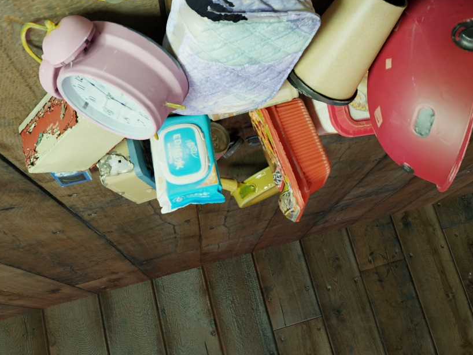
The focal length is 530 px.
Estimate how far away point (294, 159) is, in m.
0.726
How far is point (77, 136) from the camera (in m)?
0.591
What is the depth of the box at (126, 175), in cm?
78.8
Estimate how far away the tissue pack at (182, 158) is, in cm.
74.6
